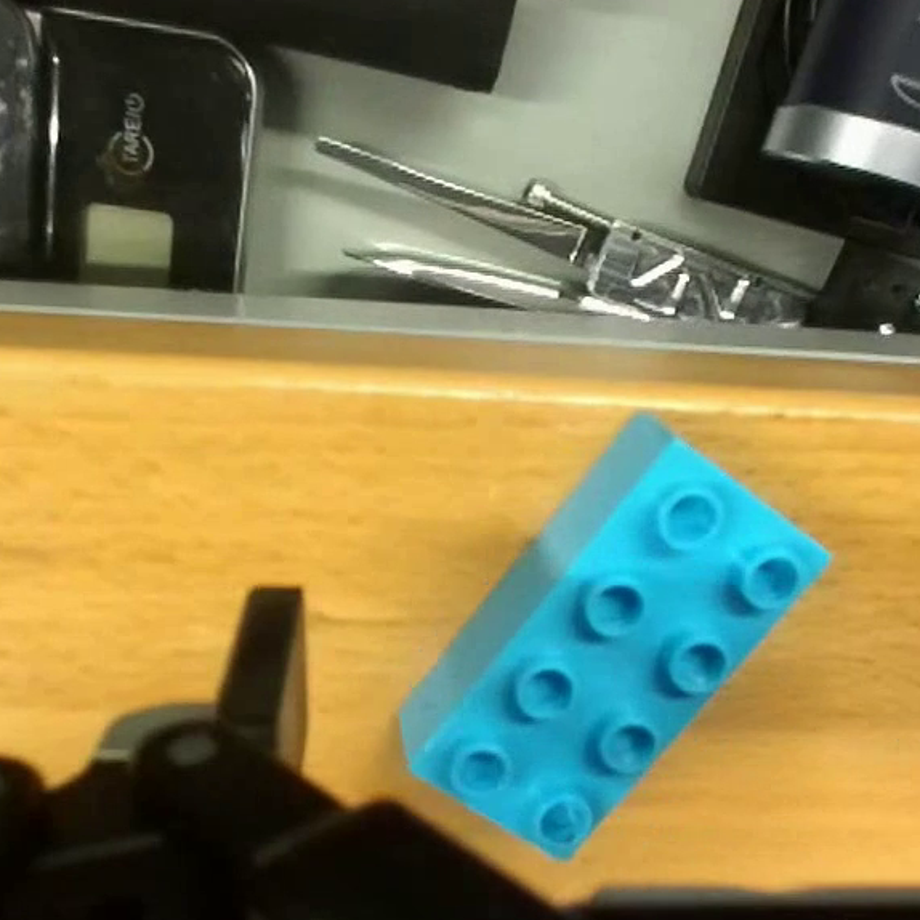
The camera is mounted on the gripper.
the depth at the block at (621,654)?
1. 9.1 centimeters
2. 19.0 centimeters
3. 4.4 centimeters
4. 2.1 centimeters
2. 19.0 centimeters
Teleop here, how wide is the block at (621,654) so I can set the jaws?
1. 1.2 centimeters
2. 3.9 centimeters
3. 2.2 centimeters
2. 3.9 centimeters
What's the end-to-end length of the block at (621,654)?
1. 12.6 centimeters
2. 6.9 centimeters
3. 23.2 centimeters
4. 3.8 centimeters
2. 6.9 centimeters
